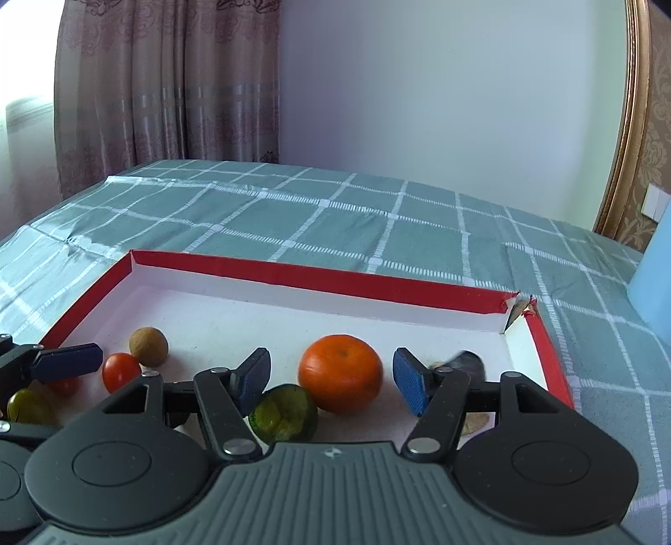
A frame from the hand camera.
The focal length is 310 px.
* **measured depth of the point at (503, 194):** 87.4 cm.
* **direct distance the point at (213, 338)–the point at (314, 145):** 112.9 cm.
* **estimated depth of the point at (466, 201):** 47.5 cm.
* **the point at (331, 436) distance from lens:** 15.2 cm.
* **the point at (517, 226) depth estimate:** 40.9 cm.
* **the point at (314, 145) z distance from camera:** 117.1 cm.
